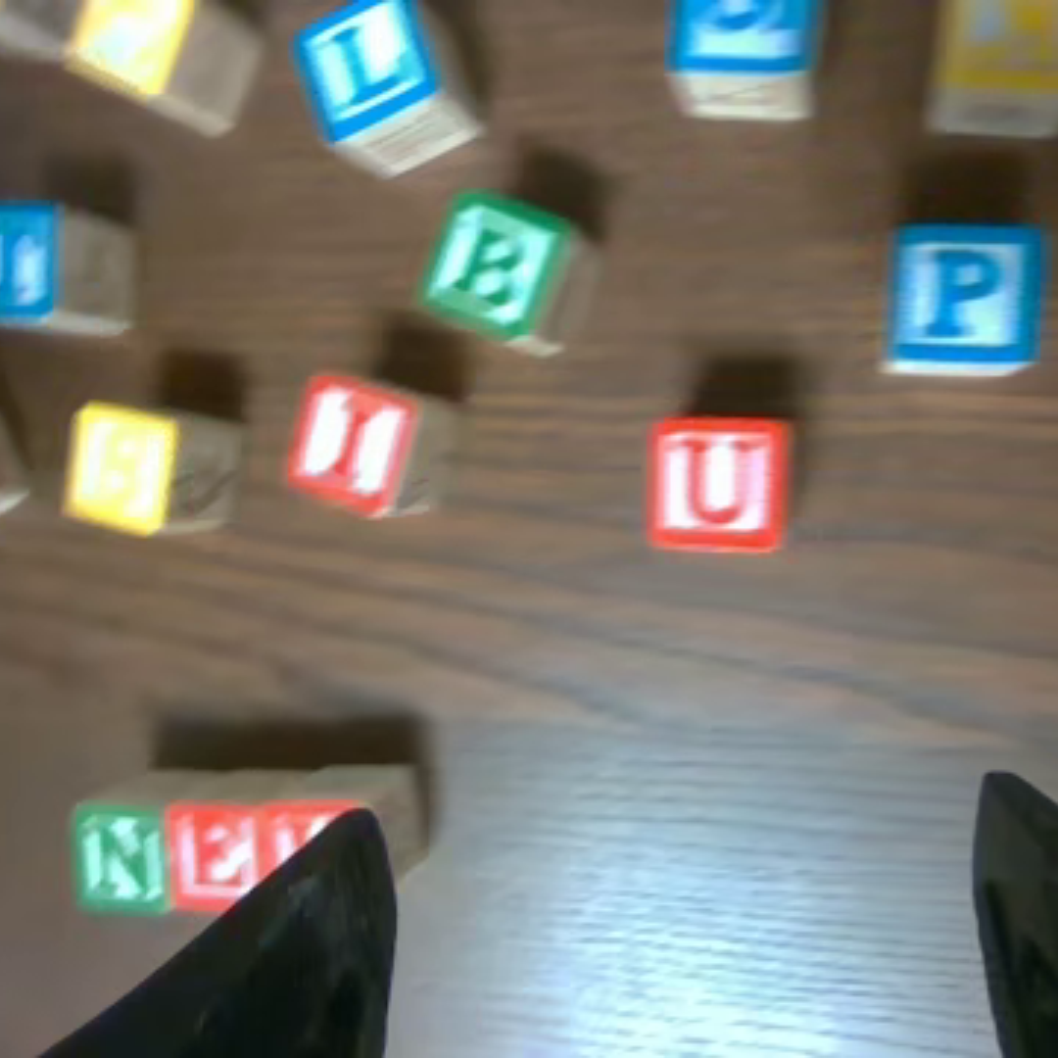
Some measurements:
To move the red-edged cube located at 718,456 off the picture by the shortest route, should it be slid right or left?
Right

Within the frame, could more equal-width items be lined up side by side to the left of the yellow cube located at 151,456 than to its right?
No

Which way in the image would the yellow cube located at 151,456 need to slide to cover the red-edged cube located at 718,456, right or left?
Right

